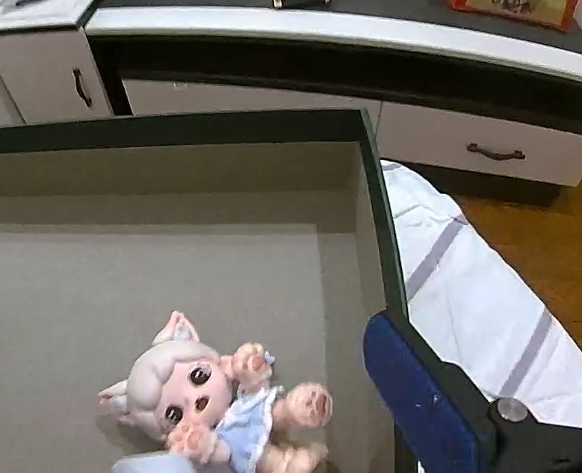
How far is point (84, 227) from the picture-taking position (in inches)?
8.72

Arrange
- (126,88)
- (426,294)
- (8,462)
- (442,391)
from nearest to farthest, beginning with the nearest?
(442,391) → (8,462) → (426,294) → (126,88)

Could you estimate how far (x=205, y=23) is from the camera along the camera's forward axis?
83.9cm

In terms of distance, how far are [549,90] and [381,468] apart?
1.01 m

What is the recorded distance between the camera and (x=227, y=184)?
22.4cm

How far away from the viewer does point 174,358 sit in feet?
0.51

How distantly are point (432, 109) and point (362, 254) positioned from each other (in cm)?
82.2

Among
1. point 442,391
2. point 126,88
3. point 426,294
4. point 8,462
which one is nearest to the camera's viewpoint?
point 442,391

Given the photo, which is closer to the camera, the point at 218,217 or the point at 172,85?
the point at 218,217

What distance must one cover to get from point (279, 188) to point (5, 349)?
0.15m

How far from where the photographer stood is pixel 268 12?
33.89 inches

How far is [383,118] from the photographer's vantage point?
973 millimetres

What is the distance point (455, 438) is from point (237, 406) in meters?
0.09

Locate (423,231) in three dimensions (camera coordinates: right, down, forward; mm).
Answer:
(68, -1, 231)

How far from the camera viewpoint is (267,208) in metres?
0.23

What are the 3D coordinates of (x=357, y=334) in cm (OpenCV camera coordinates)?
(3.1, 4.3, 20.1)

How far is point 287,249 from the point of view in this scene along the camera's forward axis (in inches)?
8.73

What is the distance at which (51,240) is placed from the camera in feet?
0.71

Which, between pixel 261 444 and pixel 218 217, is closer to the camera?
pixel 261 444

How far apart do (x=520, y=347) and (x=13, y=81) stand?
120.6cm

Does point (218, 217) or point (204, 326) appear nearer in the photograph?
point (204, 326)

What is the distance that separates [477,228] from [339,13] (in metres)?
0.60

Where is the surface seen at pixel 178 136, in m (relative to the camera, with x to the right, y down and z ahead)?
(-0.050, -0.045, 0.201)
